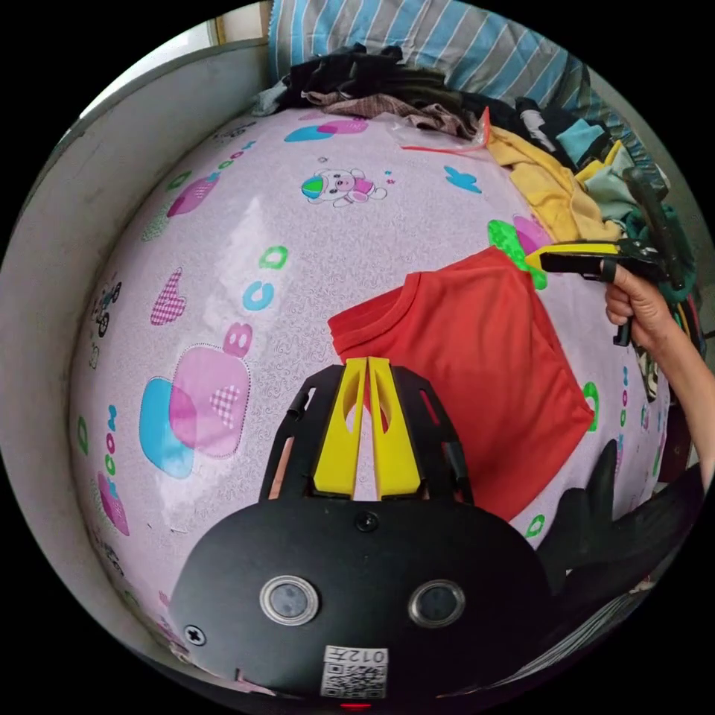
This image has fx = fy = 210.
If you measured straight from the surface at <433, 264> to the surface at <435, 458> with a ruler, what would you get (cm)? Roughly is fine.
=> about 24 cm
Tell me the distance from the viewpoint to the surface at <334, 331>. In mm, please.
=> about 206 mm
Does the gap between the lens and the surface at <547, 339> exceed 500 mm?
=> no
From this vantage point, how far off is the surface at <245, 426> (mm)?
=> about 198 mm
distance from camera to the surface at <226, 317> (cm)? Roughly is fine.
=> about 22 cm
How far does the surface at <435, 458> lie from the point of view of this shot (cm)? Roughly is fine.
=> about 7 cm
